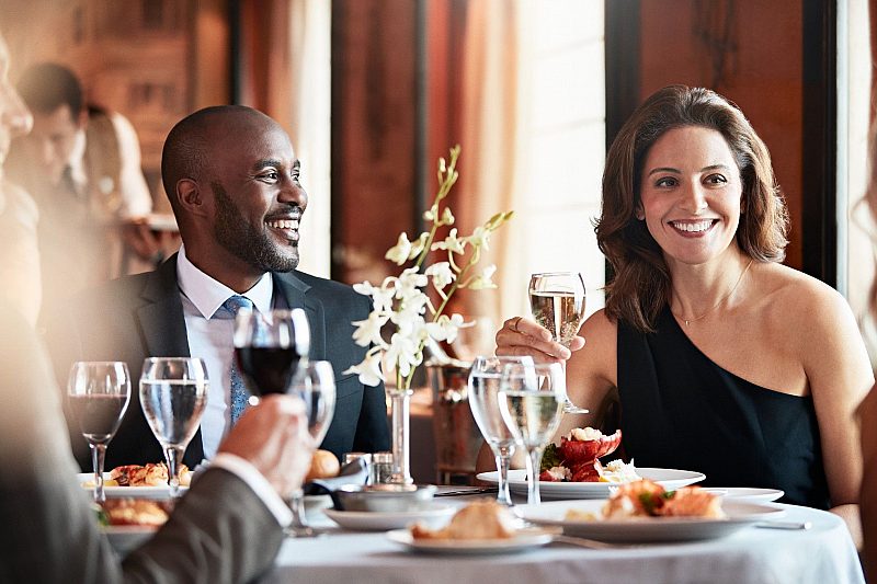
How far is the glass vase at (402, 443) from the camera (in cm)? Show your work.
Opposite edges: (401, 388), (401, 485)
Actual size ≈ 12.4 cm
Apparent size = 485 - 388 = 97 px
Focal length ≈ 2180 px
Distance = focal length × actual size / apparent size = 2180 × 12.4 / 97 = 278.7 cm
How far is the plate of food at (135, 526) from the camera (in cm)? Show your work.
Opposite edges: (97, 510), (171, 510)
Actual size ≈ 8.4 cm
Apparent size = 171 - 97 = 74 px
Distance = focal length × actual size / apparent size = 2180 × 8.4 / 74 = 247.5 cm
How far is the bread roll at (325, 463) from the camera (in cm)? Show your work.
Opposite edges: (309, 466), (340, 466)
Actual size ≈ 4.0 cm
Apparent size = 340 - 309 = 31 px
Distance = focal length × actual size / apparent size = 2180 × 4.0 / 31 = 281.3 cm
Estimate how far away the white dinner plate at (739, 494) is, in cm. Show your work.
Opposite edges: (704, 489), (784, 494)
Actual size ≈ 10.6 cm
Apparent size = √((784 - 704)² + (494 - 489)²) = 80 px
Distance = focal length × actual size / apparent size = 2180 × 10.6 / 80 = 288.9 cm
